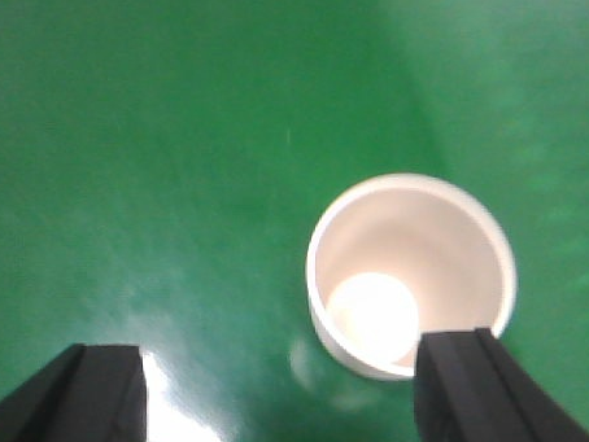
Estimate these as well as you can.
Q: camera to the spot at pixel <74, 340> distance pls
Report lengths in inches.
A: Roughly 13.5 in
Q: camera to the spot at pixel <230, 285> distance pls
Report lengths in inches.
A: Roughly 14.0 in
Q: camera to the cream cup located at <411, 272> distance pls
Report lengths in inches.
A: Roughly 13.1 in
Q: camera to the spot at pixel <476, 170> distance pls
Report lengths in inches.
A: Roughly 15.1 in
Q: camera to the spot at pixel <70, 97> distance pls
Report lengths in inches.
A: Roughly 15.7 in
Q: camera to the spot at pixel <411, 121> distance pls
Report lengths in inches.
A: Roughly 15.6 in
